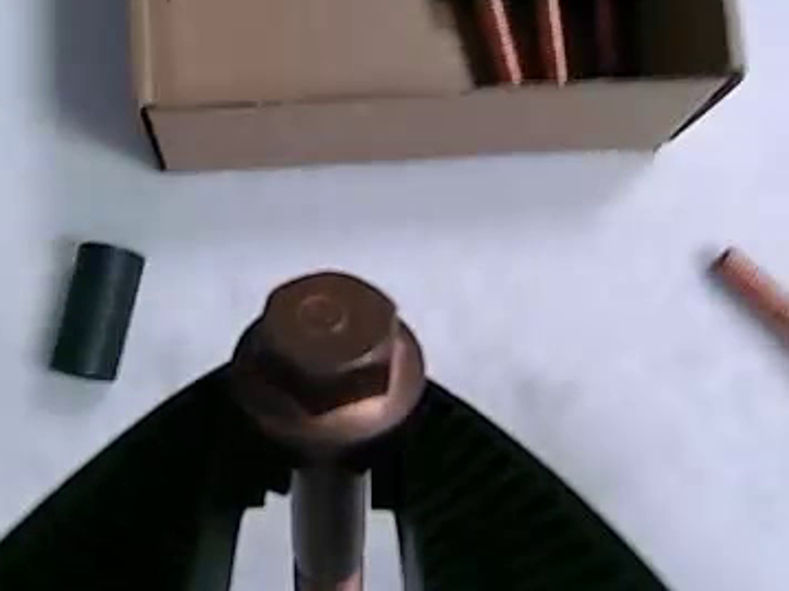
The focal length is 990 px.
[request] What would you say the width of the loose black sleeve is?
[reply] 19 mm
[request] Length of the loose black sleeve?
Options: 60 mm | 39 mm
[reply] 39 mm
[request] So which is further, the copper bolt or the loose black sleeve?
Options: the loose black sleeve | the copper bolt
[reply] the loose black sleeve
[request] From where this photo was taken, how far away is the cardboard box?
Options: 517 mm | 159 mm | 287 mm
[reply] 287 mm
